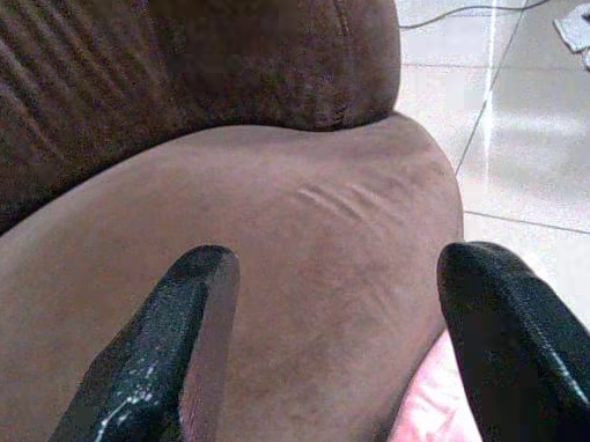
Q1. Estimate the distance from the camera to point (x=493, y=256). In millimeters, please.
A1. 86

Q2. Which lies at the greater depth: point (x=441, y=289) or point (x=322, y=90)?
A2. point (x=322, y=90)

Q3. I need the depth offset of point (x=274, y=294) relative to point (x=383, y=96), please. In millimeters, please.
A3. -168

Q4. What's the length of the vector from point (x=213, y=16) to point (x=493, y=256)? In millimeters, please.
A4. 570

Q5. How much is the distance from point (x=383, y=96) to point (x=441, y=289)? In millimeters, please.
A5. 518

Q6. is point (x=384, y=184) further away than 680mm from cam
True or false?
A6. False

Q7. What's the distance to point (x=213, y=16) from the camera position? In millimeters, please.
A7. 577

